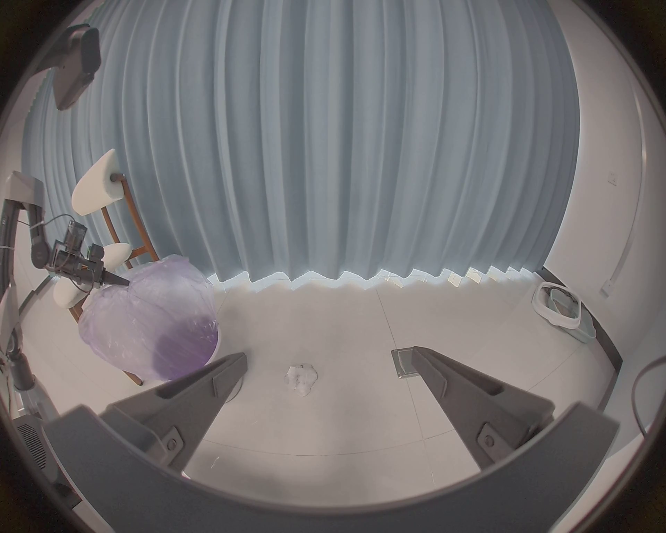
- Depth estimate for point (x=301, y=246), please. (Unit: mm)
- 880 mm.
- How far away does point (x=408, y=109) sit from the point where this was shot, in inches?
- 20.0 in.
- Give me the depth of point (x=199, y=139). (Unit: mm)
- 530 mm.
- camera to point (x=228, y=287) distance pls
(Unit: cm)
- 93.5 cm.
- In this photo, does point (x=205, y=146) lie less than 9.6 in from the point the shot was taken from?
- No.
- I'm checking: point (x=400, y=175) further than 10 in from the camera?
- Yes.
